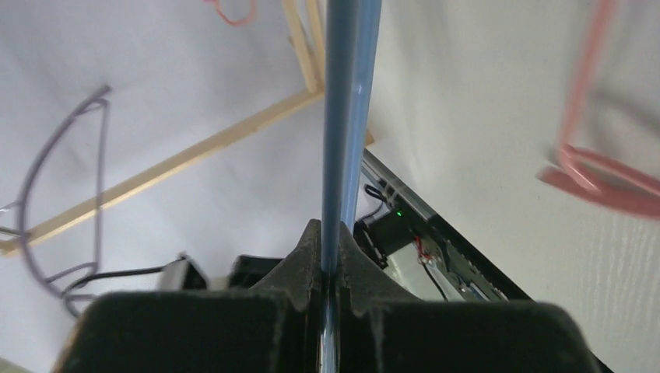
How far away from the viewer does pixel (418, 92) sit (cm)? 30.2 centimeters
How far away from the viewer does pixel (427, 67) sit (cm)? 26.6 centimeters
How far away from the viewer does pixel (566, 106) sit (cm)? 16.2 centimeters
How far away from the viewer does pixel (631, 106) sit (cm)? 13.4 centimeters
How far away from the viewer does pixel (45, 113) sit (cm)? 58.2 centimeters
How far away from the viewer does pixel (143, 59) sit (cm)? 59.2 centimeters
